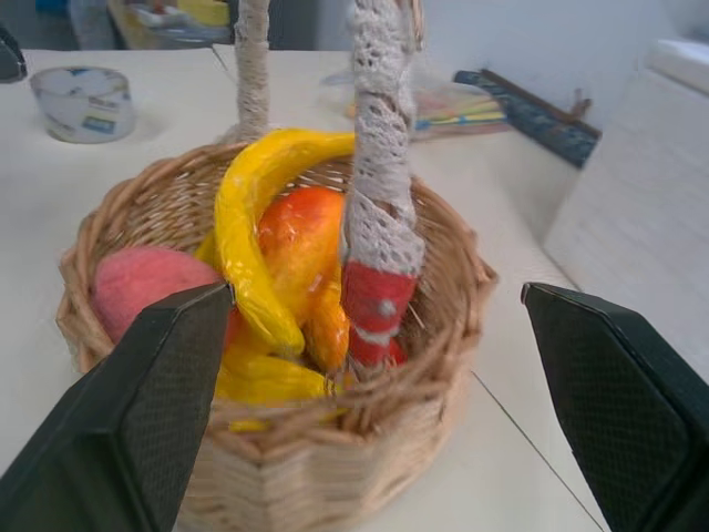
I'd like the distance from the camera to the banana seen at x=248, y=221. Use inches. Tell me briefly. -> Its depth is about 7.9 in.
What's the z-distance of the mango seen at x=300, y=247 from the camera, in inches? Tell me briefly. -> Roughly 8.9 in.
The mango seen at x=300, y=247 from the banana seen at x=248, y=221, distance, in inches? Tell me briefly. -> Just about 1.4 in.
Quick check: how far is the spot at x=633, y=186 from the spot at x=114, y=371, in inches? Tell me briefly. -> Approximately 14.4 in.
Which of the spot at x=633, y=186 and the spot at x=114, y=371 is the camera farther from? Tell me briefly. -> Farther: the spot at x=633, y=186
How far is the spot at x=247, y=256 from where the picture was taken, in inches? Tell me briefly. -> 7.4 in or so.
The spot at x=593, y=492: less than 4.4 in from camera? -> Yes.
